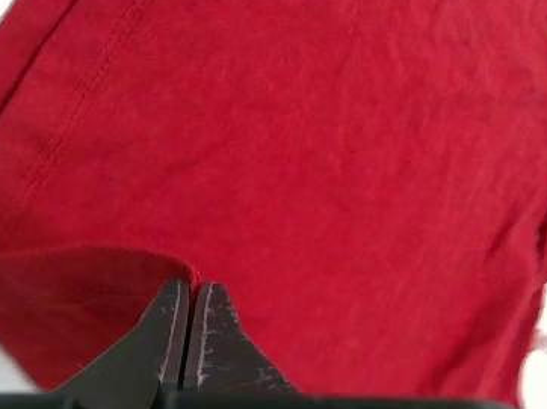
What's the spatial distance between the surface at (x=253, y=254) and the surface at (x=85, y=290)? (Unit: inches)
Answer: 4.2in
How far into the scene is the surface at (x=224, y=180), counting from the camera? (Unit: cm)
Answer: 24.2cm
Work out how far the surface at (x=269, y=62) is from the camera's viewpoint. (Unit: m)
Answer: 0.248m
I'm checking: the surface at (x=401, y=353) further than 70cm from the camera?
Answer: nope
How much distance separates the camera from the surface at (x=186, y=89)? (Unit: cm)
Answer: 21.7cm
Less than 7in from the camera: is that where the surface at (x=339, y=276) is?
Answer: nope
